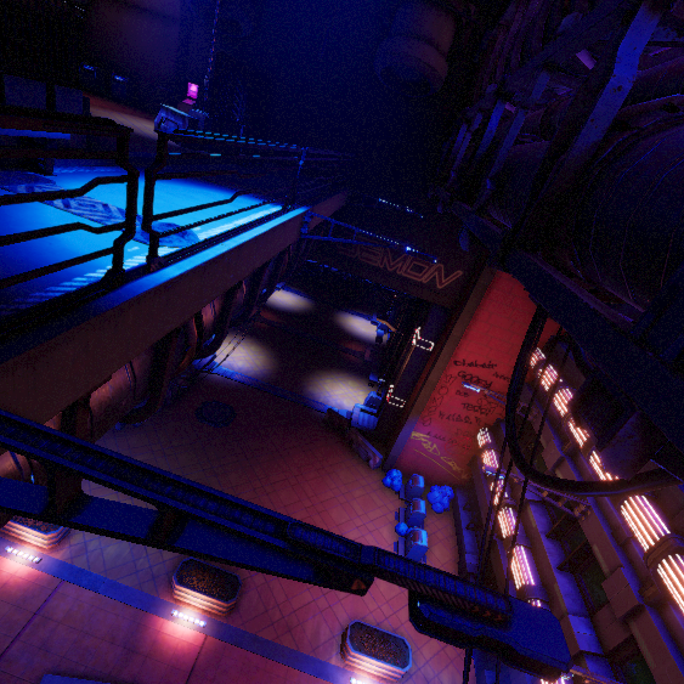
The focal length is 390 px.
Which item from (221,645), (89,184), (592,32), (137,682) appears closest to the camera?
(89,184)

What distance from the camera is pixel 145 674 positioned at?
1078 cm

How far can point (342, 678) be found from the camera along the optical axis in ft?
40.4

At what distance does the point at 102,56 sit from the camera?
19302mm

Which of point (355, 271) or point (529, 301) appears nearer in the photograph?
point (529, 301)

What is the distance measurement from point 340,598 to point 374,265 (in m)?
14.1

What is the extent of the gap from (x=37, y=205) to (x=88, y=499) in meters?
4.33

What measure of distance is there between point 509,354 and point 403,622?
11.7 metres

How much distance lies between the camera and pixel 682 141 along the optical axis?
2.61 m

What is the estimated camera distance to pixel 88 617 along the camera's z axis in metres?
11.5

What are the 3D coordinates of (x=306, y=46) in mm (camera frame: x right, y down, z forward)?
(-1473, -11981, 16029)

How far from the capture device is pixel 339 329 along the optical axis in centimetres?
3537

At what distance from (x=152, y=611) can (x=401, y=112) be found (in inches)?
811

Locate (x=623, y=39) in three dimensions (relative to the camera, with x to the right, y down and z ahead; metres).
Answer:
(2.15, -2.31, 3.13)

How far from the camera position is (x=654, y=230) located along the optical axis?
7.88ft

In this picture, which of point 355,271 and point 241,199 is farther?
point 355,271

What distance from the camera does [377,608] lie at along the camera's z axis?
14.7 metres

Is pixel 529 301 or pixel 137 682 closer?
pixel 137 682

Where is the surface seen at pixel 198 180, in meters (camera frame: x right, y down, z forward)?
(-3.34, -3.73, 8.96)

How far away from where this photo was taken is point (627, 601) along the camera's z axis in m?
9.28

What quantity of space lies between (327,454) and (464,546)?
7.80m

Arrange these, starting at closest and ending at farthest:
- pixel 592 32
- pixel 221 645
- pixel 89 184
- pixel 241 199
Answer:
pixel 89 184, pixel 592 32, pixel 241 199, pixel 221 645

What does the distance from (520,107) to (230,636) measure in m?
15.7
